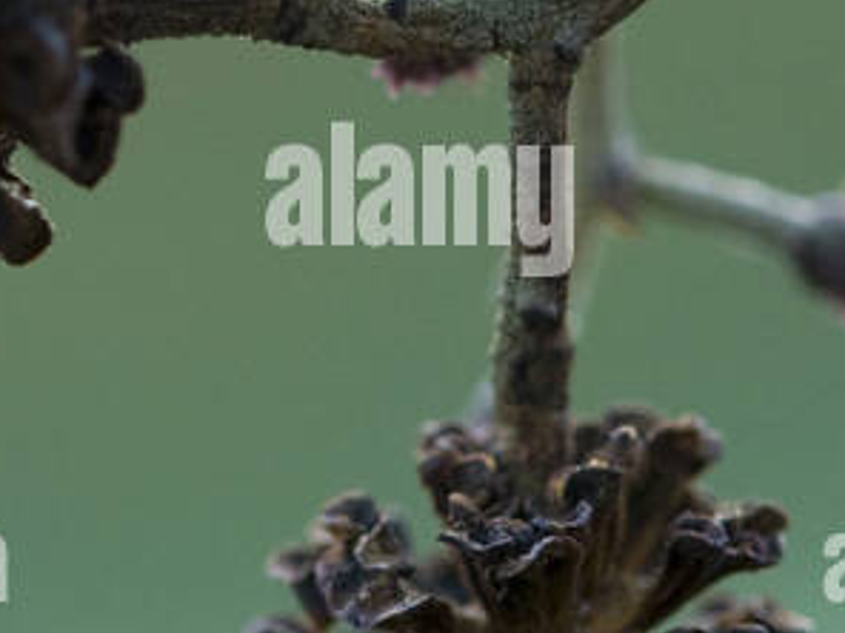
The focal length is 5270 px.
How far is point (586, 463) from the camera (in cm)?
13.0
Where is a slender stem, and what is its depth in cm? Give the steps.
Location: (538, 275)
Endpoints: (535, 483), (543, 47)
Apparent span = √((543 − 535)² + (483 − 47)²) = 436 px
Actual span ≈ 1.1 cm
Distance = focal length × actual span / apparent span = 5270 × 1.1 / 436 = 13.3 cm
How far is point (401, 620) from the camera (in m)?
0.128
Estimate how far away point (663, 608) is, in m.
0.132
